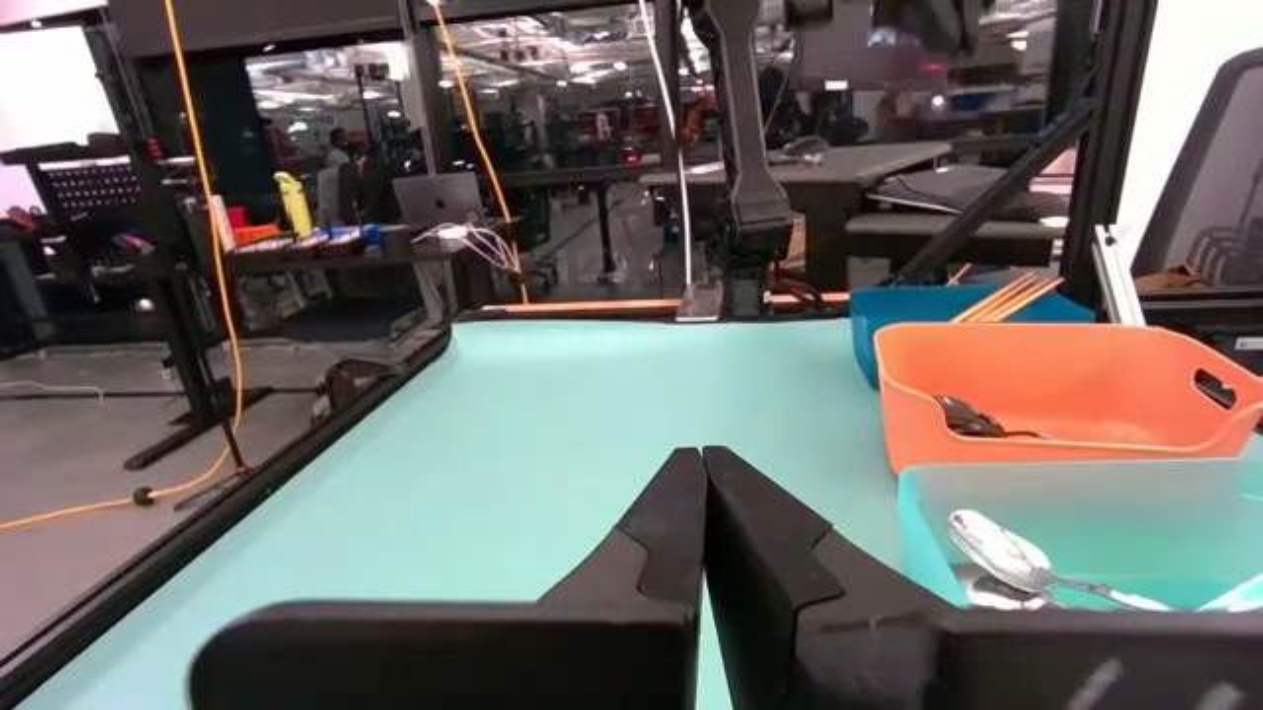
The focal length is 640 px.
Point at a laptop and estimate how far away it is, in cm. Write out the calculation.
Location: (441, 198)
Opposite edges: (399, 204), (479, 195)
Apparent size = √((479 − 399)² + (204 − 195)²) = 81 px
Actual size ≈ 30.1 cm
Distance from the camera = focal length × actual size / apparent size = 640 × 30.1 / 81 = 237.8 cm
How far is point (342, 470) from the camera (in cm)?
52.6
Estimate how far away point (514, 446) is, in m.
0.544
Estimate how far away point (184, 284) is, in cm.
240.1
